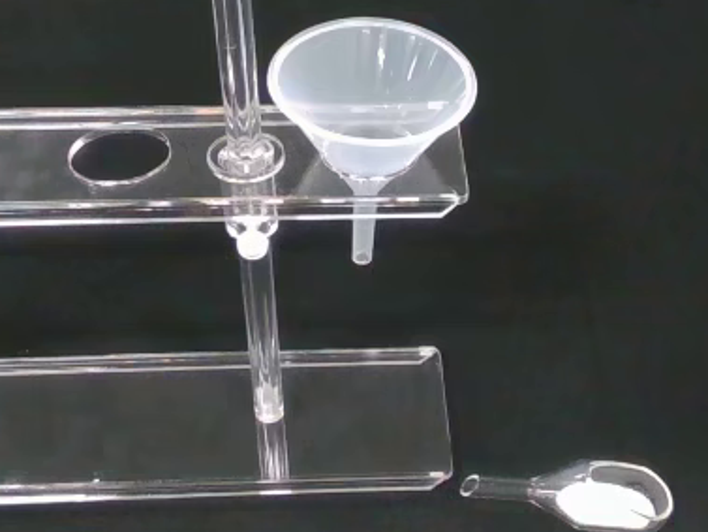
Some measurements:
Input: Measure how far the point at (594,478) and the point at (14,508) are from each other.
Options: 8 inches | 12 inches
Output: 12 inches
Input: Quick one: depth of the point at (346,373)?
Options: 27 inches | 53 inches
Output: 27 inches
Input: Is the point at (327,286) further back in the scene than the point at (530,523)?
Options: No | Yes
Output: Yes
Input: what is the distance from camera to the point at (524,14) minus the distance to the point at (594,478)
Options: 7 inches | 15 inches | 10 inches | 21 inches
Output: 15 inches
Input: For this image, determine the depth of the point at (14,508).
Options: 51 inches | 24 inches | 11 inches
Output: 24 inches
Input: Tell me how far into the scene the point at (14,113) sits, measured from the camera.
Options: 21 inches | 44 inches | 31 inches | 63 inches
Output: 21 inches
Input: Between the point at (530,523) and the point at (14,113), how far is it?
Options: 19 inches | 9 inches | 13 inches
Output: 13 inches
